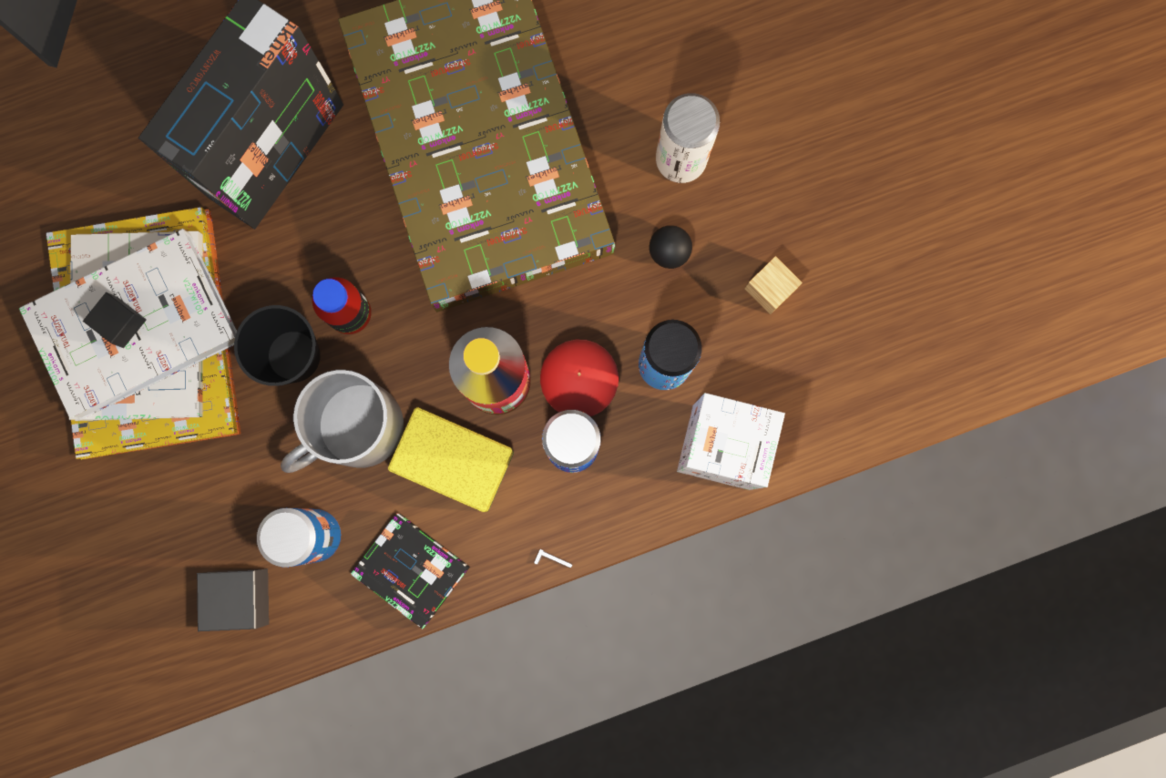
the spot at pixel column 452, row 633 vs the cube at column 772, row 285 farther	the spot at pixel column 452, row 633
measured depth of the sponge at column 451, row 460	1.27 m
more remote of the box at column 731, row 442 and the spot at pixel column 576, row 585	the spot at pixel column 576, row 585
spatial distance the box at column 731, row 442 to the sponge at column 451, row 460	0.28 m
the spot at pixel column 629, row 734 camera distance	1.94 m
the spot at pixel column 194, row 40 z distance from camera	1.36 m
